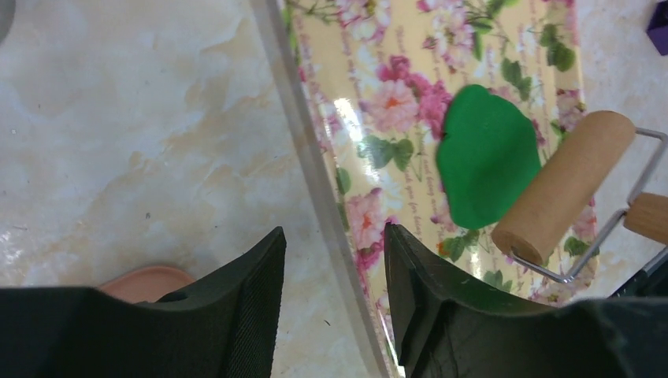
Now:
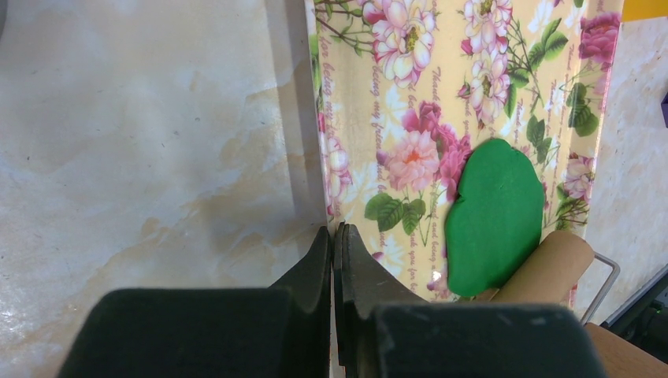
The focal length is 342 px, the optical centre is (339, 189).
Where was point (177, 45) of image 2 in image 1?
[139, 14]
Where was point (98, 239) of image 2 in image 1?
[96, 169]
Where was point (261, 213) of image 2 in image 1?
[228, 147]
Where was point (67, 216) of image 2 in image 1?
[71, 150]
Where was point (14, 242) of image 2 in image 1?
[35, 170]
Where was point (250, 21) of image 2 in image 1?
out of view
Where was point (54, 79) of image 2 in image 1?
[51, 46]
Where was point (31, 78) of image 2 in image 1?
[36, 46]
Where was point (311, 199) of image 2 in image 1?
[271, 135]
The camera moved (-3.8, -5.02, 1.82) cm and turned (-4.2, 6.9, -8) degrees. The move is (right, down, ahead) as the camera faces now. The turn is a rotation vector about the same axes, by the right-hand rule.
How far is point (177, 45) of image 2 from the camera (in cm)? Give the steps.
In image 1: (139, 14)
Lens distortion: small
With the camera's turn undone = (139, 14) rotated by (4.2, -6.9, 8) degrees = (101, -68)
Disparity in y = -68 - 45 = -113 px
Pixels from centre = -68 - 189 = -257 px
Depth = (focal length × move down - pixels from centre × move ahead) / disparity = (342 × (-5.02) - (-257) × 1.82) / (-113) = (-1716.84 - (-467.74)) / (-113) = -1249.1 / (-113) = 11.1 cm
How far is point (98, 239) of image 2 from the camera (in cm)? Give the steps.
In image 1: (96, 169)
Lens distortion: small
With the camera's turn undone = (96, 169) rotated by (4.2, -6.9, 8) degrees = (32, 100)
Disparity in y = 100 - 239 = -139 px
Pixels from centre = 100 - 189 = -89 px
Depth = (focal length × move down - pixels from centre × move ahead) / disparity = (342 × (-5.02) - (-89) × 1.82) / (-139) = (-1716.84 - (-161.98)) / (-139) = -1554.86 / (-139) = 11.2 cm
